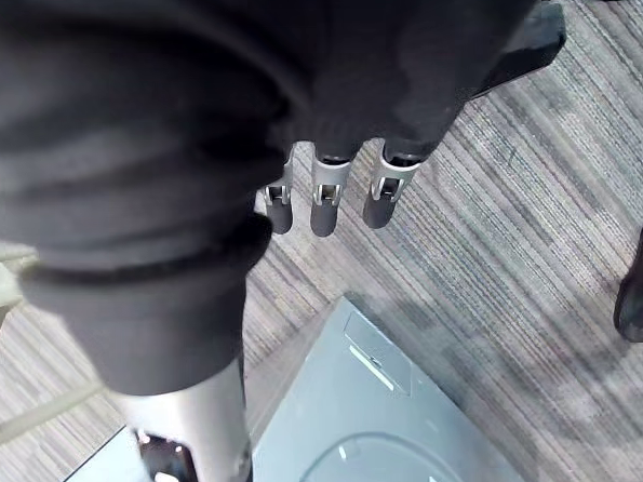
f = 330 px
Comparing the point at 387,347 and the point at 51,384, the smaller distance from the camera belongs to the point at 387,347.
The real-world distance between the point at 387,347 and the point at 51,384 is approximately 1.217 m.
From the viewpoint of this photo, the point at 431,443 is 0.468 m away.
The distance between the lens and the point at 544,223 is 0.508 m.
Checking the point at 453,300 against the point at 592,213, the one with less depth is the point at 592,213.
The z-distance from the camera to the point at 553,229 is 0.508 m.
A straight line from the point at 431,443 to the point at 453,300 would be 0.232 m long.
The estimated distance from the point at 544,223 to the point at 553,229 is 0.017 m.
